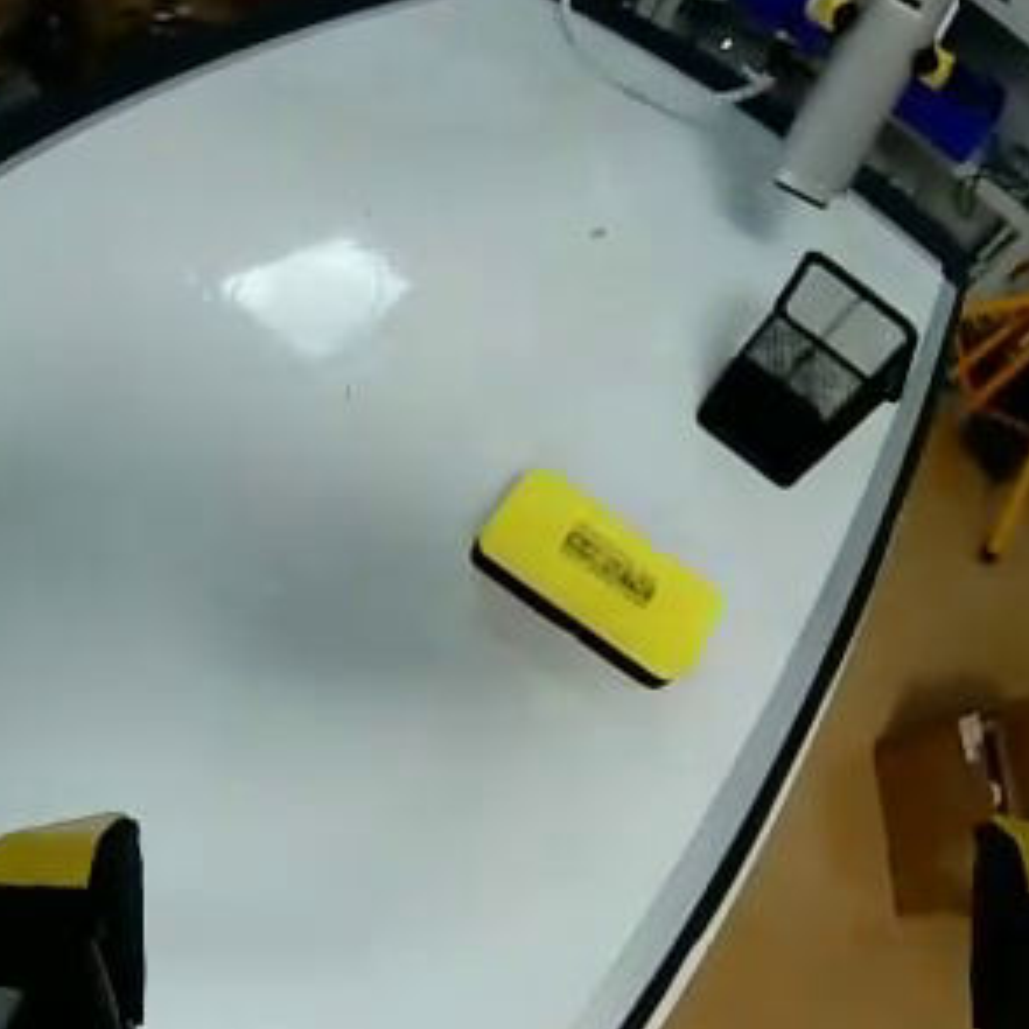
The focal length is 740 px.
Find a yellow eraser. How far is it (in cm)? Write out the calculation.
Position in the image: (635, 603)
Opposite edges: (501, 508), (700, 650)
Size in the image = √((700 − 501)² + (650 − 508)²) = 244 px
Real size ≈ 10.7 cm
Distance from the camera = focal length × real size ÷ size in the image = 740 × 10.7 ÷ 244 = 32.5 cm
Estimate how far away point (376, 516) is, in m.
0.327
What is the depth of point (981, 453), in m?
1.824
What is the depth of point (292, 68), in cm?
47.3
